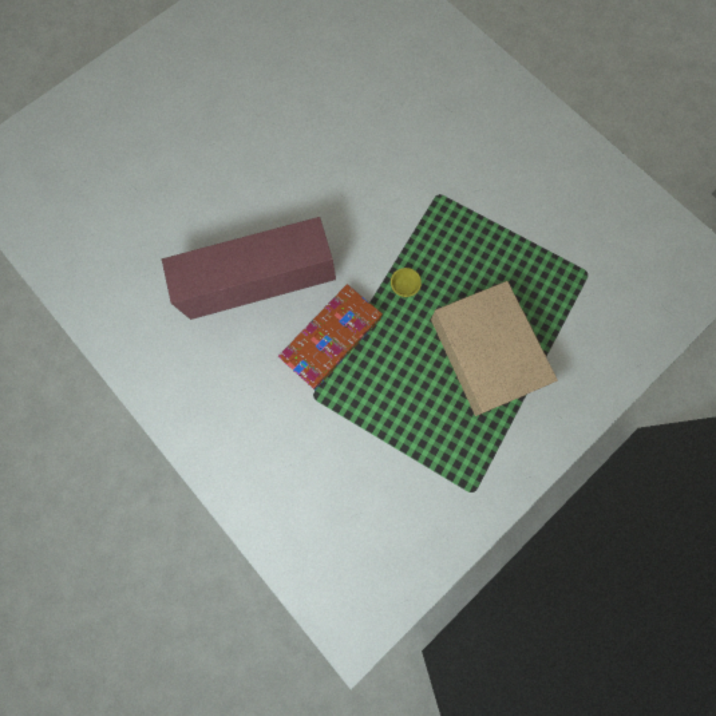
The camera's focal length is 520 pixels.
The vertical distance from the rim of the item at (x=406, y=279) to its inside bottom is 1.5 centimeters.
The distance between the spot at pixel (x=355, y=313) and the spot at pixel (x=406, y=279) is 11.4 centimeters.
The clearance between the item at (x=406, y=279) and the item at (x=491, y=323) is 4.9 centimeters.
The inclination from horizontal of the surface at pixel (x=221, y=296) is 89 deg.
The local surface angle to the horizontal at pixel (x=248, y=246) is 0 deg.
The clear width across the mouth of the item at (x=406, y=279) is 4.7 centimeters.
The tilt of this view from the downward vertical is 12 deg.
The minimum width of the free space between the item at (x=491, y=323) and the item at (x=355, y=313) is 8.4 centimeters.
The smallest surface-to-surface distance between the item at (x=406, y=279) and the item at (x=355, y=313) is 4.4 centimeters.
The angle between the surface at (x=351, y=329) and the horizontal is 0 deg.
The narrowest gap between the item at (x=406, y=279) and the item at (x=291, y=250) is 9.4 centimeters.
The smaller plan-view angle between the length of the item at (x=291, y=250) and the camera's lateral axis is 16 deg.
